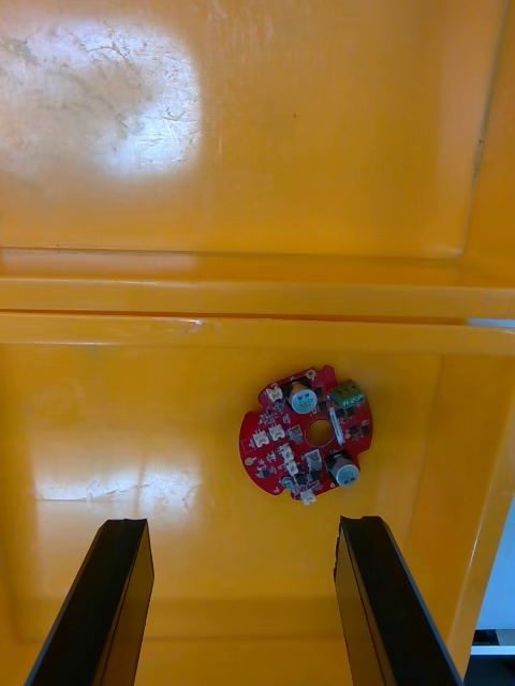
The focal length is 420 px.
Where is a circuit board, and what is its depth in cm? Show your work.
Location: (279, 446)
Opposite edges: (243, 465), (368, 406)
Apparent size = √((368 − 243)² + (465 − 406)²) = 138 px
Actual size ≈ 9.1 cm
Depth = focal length × actual size ÷ apparent size = 420 × 9.1 ÷ 138 = 27.7 cm
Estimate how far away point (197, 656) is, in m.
0.328
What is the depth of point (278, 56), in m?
0.218
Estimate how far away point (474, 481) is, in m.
0.239
